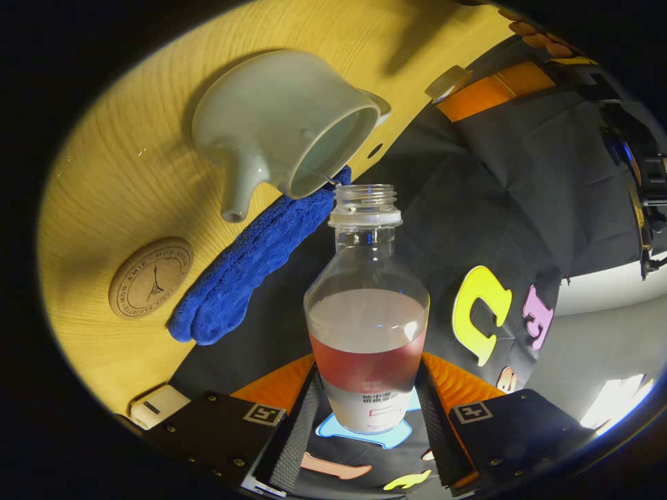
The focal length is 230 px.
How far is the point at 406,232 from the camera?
610mm

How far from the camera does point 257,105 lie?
0.06 metres

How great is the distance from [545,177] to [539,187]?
6.1cm

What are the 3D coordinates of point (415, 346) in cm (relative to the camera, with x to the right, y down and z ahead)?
(3.4, 4.7, 8.3)

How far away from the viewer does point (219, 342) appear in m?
0.40

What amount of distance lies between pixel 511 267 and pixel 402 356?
0.89 m

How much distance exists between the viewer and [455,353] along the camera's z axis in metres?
0.54

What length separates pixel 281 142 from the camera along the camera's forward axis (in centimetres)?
6.7

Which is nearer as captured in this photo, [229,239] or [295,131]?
[295,131]

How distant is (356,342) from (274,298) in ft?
1.39

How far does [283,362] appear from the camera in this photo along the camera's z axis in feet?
1.38

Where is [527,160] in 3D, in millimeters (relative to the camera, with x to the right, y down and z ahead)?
(630, -356, 477)

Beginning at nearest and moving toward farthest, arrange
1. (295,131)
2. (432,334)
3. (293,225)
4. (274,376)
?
(295,131) → (274,376) → (293,225) → (432,334)

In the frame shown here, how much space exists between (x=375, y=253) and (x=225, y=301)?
246 millimetres

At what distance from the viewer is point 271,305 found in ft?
1.51

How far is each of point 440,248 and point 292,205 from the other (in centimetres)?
50.2

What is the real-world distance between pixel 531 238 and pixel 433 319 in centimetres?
66.4

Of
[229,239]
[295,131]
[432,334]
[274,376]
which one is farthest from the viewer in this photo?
[432,334]

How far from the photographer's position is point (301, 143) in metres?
0.07

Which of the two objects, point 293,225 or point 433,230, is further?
point 433,230

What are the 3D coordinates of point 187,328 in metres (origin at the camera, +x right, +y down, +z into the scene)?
(-0.174, 0.099, 0.203)

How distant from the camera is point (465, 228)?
625 mm

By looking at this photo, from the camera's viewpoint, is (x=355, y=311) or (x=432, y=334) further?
(x=432, y=334)
